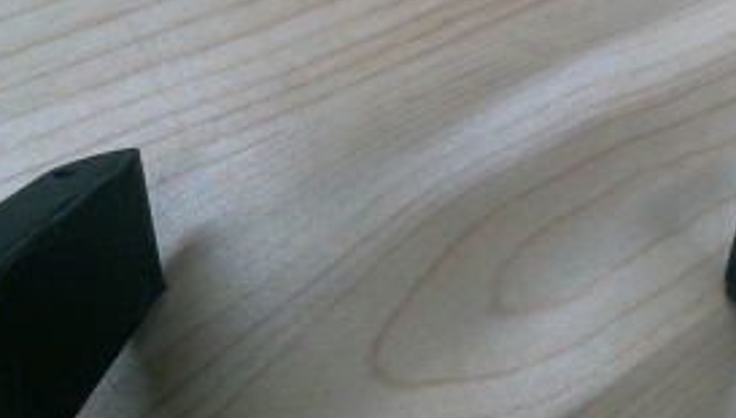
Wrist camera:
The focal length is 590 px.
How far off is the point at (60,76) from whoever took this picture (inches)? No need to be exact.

5 inches

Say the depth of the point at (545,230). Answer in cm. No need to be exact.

10 centimetres

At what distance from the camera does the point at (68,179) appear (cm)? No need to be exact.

8 centimetres

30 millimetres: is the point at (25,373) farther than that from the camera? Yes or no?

yes

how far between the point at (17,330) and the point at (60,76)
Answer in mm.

72 millimetres

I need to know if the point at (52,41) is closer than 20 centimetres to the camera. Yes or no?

yes

